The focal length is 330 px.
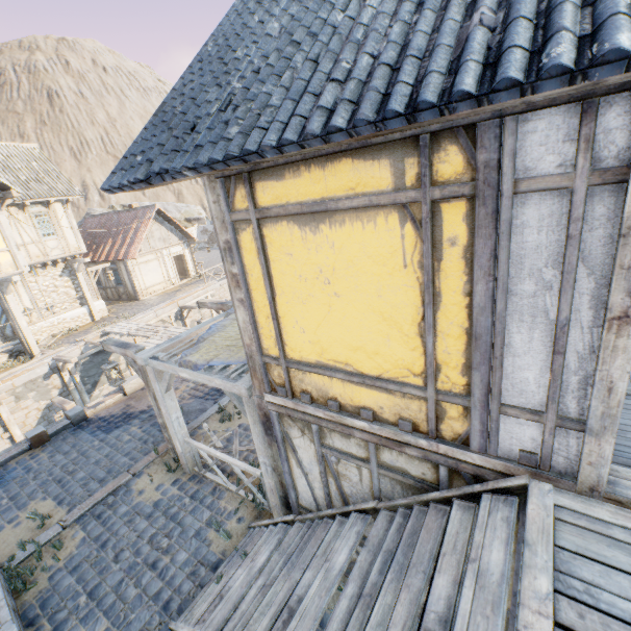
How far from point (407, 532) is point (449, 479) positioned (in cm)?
65

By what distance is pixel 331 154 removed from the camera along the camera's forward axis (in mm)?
2777

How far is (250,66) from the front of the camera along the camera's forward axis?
3.33 metres

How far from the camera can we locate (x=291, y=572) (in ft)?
13.1

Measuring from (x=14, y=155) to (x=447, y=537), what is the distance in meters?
24.6

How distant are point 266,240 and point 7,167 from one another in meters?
21.2

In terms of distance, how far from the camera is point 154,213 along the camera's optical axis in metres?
22.9

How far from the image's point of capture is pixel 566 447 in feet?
8.69

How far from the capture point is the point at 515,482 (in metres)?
2.81

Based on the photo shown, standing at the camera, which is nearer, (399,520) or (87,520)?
(399,520)

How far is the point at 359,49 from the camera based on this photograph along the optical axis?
245cm

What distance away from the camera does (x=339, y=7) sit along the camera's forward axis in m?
2.92

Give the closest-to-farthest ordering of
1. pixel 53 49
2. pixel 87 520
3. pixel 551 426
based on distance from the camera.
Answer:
pixel 551 426 < pixel 87 520 < pixel 53 49

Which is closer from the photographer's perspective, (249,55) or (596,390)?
(596,390)

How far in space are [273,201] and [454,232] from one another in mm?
1746

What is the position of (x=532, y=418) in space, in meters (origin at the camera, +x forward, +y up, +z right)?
(2.68, -0.82, 1.74)

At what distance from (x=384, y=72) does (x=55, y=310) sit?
2225cm

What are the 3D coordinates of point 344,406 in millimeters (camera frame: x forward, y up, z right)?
(3851, -1051, 329)

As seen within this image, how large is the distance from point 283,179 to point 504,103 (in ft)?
6.26

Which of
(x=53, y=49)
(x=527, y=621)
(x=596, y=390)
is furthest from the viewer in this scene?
(x=53, y=49)

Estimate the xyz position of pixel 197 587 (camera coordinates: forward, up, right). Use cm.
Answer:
(527, -429, -186)

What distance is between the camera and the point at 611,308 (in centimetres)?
211

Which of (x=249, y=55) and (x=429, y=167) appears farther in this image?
(x=249, y=55)
